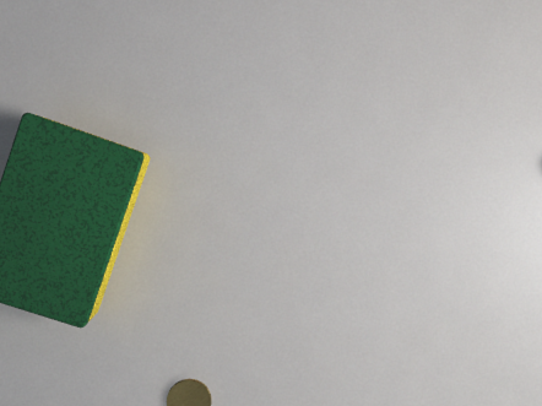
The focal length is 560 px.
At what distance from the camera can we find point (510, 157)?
1.011 ft

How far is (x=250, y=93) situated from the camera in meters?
0.29

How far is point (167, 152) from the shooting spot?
0.29 metres

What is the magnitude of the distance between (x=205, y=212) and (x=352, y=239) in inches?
3.18

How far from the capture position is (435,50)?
0.989 feet

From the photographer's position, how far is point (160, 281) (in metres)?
0.29

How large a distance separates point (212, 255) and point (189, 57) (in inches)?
4.11

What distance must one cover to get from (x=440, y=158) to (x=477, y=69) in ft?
0.17

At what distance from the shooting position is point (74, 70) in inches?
11.26

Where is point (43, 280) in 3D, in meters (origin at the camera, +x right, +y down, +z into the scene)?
(-0.107, 0.036, 0.262)

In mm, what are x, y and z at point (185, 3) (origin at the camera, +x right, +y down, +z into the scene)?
(-44, -103, 289)

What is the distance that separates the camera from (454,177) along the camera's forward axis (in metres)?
0.31

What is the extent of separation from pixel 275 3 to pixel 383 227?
0.433ft

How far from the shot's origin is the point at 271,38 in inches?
11.56

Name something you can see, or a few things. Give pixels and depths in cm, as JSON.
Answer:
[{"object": "coin", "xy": [189, 400], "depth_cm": 29.8}, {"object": "sponge", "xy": [57, 221], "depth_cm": 26.1}]
